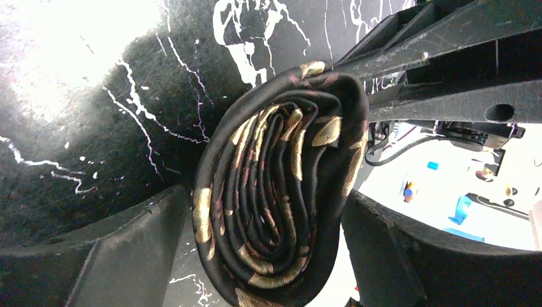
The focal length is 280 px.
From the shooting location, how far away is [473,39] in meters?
0.108

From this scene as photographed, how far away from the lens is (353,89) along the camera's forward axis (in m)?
0.111

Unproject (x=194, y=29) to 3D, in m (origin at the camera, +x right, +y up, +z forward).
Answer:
(-0.033, 0.058, 0.125)

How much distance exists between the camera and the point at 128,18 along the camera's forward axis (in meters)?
0.102

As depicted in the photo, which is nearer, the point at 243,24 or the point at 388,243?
the point at 388,243

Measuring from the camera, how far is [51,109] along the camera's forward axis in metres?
0.093

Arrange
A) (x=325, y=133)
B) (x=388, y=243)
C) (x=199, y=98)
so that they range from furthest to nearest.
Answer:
(x=199, y=98) → (x=325, y=133) → (x=388, y=243)

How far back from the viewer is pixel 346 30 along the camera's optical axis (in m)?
0.235

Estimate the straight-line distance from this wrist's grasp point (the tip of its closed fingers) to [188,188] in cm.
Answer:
4.1

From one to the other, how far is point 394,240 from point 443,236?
0.044 feet

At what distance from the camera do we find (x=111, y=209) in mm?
122

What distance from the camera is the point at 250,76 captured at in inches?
6.44

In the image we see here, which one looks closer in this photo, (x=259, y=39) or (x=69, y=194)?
(x=69, y=194)

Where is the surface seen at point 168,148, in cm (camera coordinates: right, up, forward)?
(-4.8, 0.4, 13.6)

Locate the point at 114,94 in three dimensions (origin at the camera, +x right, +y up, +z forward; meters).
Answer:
(-0.059, 0.024, 0.108)

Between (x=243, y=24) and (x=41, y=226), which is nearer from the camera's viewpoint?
(x=41, y=226)

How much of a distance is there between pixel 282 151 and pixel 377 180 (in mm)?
445

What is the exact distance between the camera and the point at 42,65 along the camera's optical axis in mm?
88

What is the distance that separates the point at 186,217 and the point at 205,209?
7.1cm

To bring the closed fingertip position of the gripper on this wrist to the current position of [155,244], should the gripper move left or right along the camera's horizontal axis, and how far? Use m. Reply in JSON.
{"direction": "left", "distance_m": 0.040}

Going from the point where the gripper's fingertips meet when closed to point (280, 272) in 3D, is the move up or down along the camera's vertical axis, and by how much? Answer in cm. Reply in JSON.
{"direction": "down", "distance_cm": 3.0}

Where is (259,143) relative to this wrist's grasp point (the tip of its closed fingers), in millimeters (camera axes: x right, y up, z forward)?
(0, 23, -35)

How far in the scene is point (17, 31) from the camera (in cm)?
8.1

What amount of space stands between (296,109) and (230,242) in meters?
0.060

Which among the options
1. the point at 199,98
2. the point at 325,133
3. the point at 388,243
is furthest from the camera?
the point at 199,98

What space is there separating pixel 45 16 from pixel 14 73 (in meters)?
0.020
